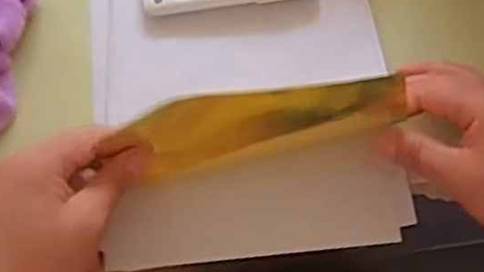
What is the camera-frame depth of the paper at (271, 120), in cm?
44.4
